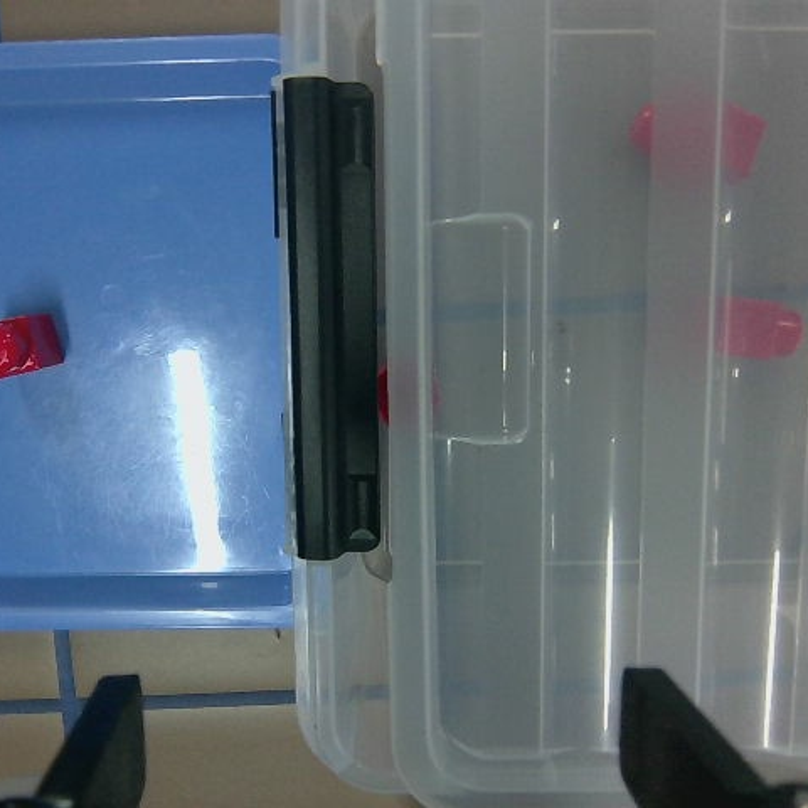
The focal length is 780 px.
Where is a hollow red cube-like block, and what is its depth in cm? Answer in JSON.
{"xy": [14, 345], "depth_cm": 42.2}
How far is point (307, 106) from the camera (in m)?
0.272
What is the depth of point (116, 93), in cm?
43.9
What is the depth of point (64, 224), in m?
0.456
